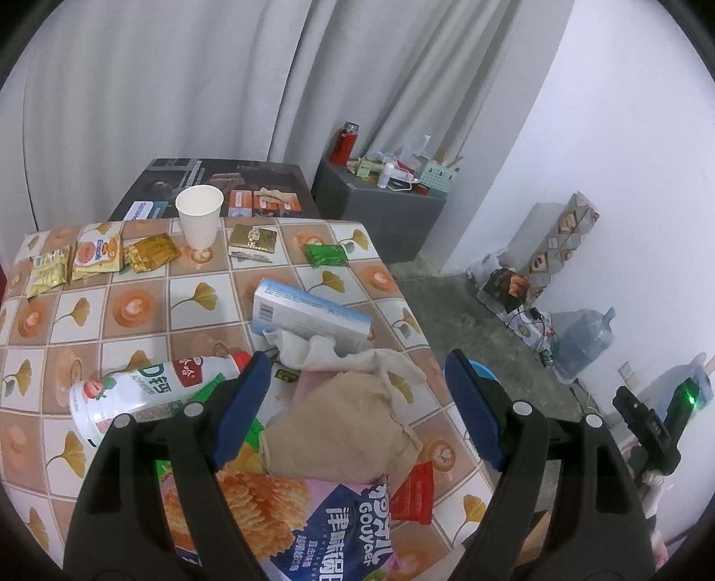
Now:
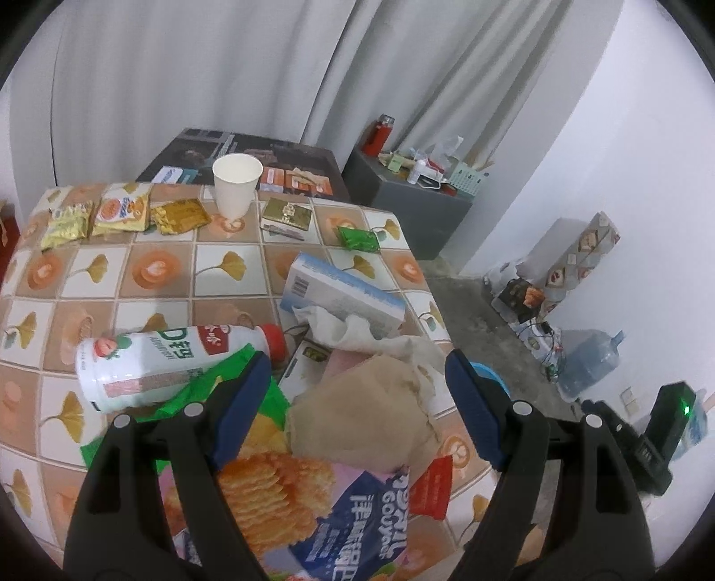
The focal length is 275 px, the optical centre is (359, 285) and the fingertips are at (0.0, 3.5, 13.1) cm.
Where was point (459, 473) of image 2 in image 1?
[445, 476]
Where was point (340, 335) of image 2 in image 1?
[303, 358]
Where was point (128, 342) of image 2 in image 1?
[113, 382]
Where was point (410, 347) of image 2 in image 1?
[376, 361]
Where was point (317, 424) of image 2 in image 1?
[289, 444]
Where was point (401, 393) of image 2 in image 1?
[372, 406]
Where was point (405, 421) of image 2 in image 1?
[379, 432]
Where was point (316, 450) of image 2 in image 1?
[290, 468]
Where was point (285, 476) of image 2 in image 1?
[258, 494]
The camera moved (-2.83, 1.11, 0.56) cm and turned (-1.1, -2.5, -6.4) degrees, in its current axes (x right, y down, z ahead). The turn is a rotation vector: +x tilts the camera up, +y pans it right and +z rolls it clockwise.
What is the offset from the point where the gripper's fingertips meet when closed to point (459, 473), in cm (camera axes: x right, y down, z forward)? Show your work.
In image 1: (445, 476)
Lens distortion: too large to triangulate
Estimated depth ≈ 24.5 cm
Right of the camera ≈ 11.5 cm
Down from the camera ≈ 21.6 cm
From the fingertips = (right, down, depth) − fingertips = (11.5, 21.6, 24.5) − (0.0, 3.5, 13.1) = (11.5, 18.1, 11.4) cm
Between the fingers? no
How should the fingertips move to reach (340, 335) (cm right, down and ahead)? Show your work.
In image 1: (303, 358)
Lens distortion: small
With the camera's turn undone = (303, 358) rotated by (1.1, 2.5, 6.4) degrees = (308, 346)
Disparity in x = 308 − 340 = -32 px
Pixels from centre = 308 − 359 = -51 px
Depth = (focal length × move right − pixels from centre × move ahead) / disparity = (275 × (-2.83) − (-51) × 0.56) / (-32) = (-778.25 − (-28.56)) / (-32) = -749.69 / (-32) = 23.4 cm
Right of the camera = (x − centre x) × depth / focal length = (340 − 359) × 23.4 / 275 = -1.6 cm
Down from the camera = (y − centre y) × depth / focal length = (335 − 285) × 23.4 / 275 = 4.3 cm
From the fingertips = (right, down, depth) − fingertips = (-1.6, 4.3, 23.4) − (0.0, 3.5, 13.1) = (-1.6, 0.8, 10.3) cm
Between the fingers? no
